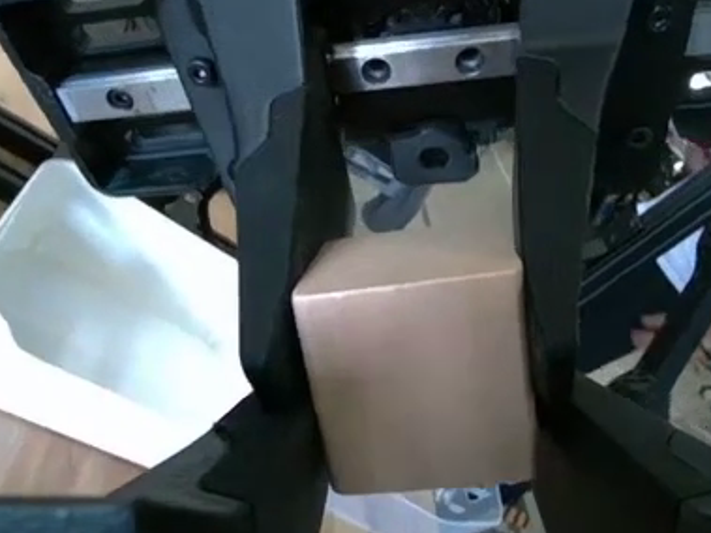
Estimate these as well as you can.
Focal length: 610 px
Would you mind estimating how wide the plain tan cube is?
A gripper closing on the plain tan cube needs an opening of about 0.031m.
